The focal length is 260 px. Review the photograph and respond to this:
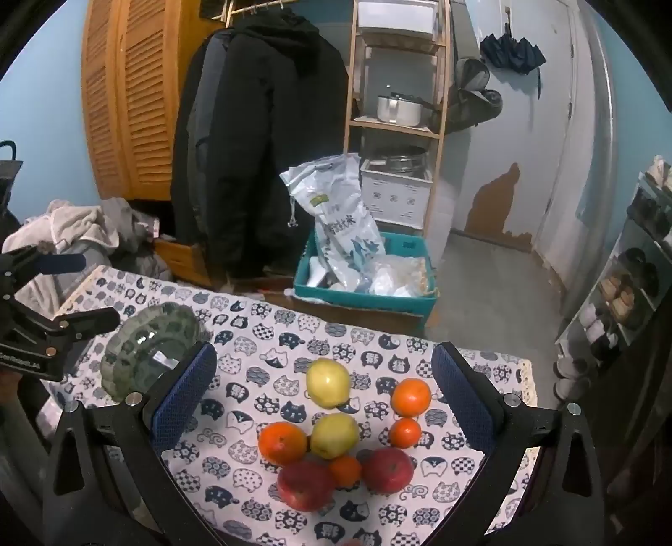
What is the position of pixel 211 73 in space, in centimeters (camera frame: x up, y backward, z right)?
(54.6, -50.8, -31.2)

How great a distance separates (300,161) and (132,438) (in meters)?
0.69

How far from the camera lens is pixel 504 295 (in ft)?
3.65

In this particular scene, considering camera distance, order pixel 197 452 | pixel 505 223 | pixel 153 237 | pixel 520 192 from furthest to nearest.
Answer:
pixel 505 223, pixel 520 192, pixel 153 237, pixel 197 452

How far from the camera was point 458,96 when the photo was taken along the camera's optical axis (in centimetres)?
58.2

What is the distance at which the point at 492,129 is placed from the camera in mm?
1108

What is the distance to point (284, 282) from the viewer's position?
3.011 ft

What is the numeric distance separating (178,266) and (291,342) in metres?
0.84

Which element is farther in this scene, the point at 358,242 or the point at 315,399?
the point at 358,242

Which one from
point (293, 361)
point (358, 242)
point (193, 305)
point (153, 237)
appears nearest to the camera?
point (293, 361)

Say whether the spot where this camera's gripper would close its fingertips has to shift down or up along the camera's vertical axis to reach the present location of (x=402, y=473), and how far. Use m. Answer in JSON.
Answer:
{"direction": "down", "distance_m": 0.219}

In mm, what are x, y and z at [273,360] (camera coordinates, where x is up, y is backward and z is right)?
(-156, -433, -91)

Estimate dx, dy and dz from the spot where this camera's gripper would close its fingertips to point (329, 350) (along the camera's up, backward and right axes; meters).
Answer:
(-0.106, -0.325, 0.008)

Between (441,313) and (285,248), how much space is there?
713 millimetres

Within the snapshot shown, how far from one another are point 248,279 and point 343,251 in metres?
0.47

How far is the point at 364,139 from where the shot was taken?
37.32 inches

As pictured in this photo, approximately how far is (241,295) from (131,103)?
2.905 ft

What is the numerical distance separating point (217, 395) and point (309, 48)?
96.1 cm

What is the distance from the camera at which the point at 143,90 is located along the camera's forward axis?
573 millimetres

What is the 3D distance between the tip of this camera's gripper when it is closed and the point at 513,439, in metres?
0.10

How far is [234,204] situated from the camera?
0.66 meters

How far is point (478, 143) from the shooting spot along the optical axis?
1.20 meters

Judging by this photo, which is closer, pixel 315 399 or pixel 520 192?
pixel 315 399

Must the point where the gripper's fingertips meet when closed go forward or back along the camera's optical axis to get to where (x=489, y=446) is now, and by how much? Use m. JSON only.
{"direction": "back", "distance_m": 0.074}

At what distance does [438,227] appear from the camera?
111.8 centimetres

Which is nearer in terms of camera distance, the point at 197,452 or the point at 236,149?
the point at 197,452

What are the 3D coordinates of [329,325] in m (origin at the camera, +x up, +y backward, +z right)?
(-0.100, -0.478, 0.009)
